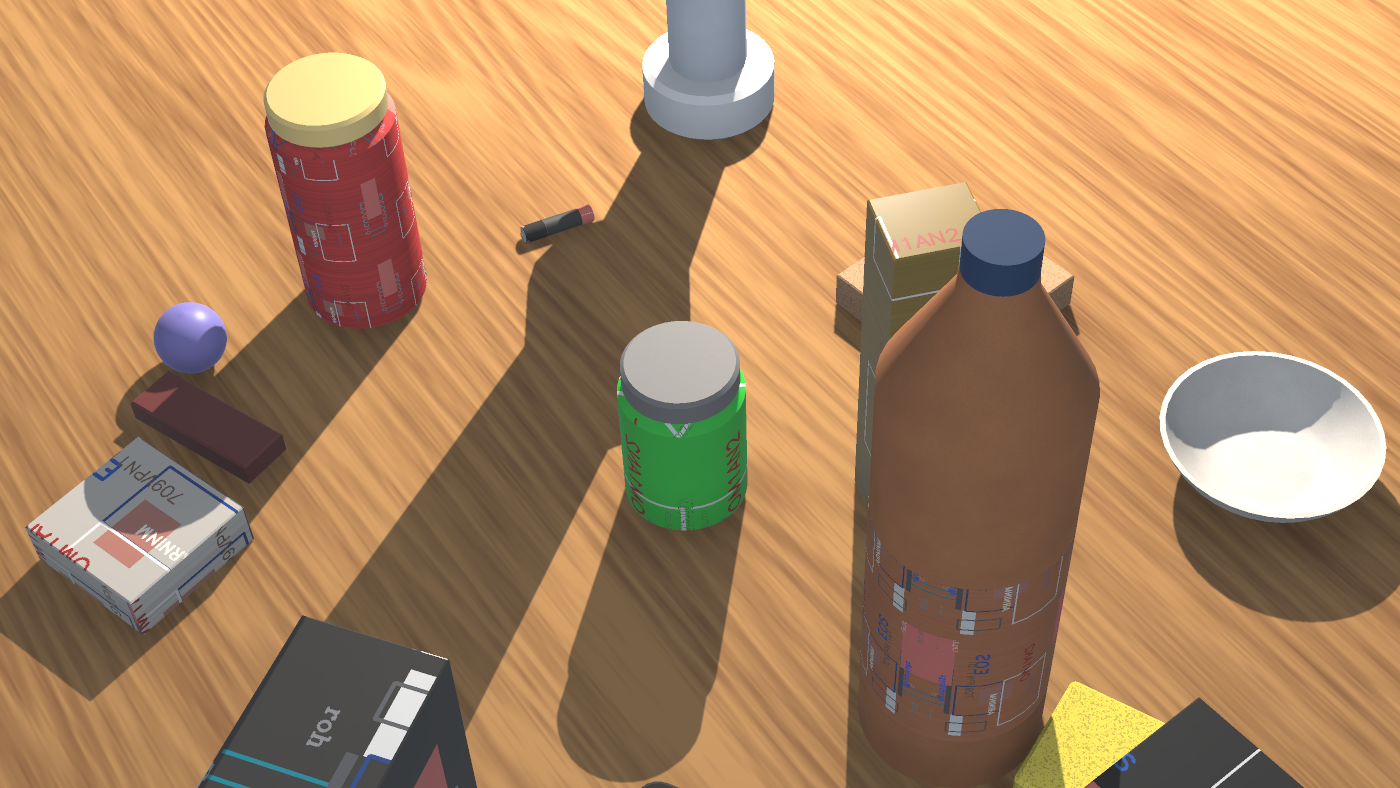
| the block at (208, 426) distance to camera | 106 centimetres |
| the bottle at (972, 512) distance to camera | 77 centimetres |
| the spot at pixel (1071, 594) distance to camera | 99 centimetres |
| the spot at pixel (1038, 17) distance to camera | 131 centimetres |
| the spot at pixel (1095, 234) distance to camera | 116 centimetres |
| the jar at (683, 425) distance to camera | 96 centimetres |
| the bottle at (972, 512)–the spot at pixel (1071, 594) distance | 24 centimetres |
| range to the box at (140, 534) | 100 centimetres |
